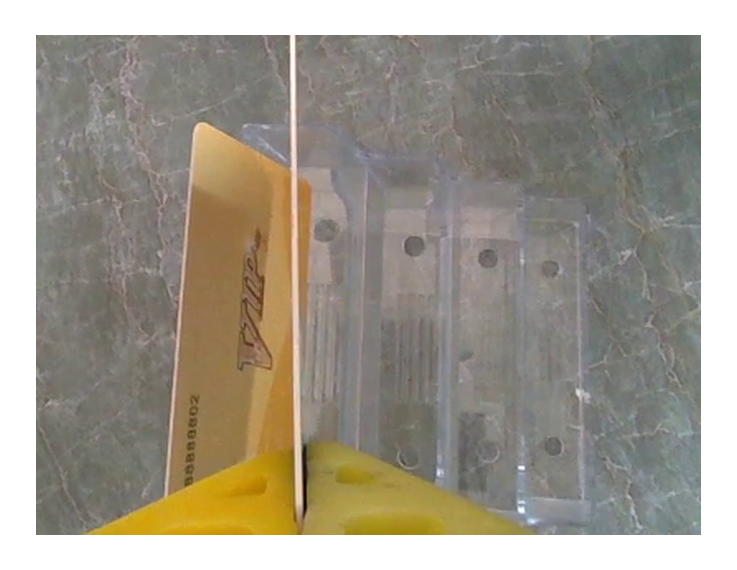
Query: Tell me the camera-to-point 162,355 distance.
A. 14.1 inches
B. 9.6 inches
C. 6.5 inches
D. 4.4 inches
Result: B
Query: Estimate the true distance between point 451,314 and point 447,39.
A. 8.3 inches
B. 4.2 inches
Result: B
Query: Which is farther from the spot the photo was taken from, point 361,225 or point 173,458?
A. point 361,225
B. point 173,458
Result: A
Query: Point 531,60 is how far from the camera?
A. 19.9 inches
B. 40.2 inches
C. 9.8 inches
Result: C
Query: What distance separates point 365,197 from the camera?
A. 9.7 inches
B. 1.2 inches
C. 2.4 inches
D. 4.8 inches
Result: A
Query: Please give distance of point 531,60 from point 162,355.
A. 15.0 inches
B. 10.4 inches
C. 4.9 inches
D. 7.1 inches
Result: D
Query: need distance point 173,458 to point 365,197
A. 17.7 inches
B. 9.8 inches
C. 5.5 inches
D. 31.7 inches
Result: C
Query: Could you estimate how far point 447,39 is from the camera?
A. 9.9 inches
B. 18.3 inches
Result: A
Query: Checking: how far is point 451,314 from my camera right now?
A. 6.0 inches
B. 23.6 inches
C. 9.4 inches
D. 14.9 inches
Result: C
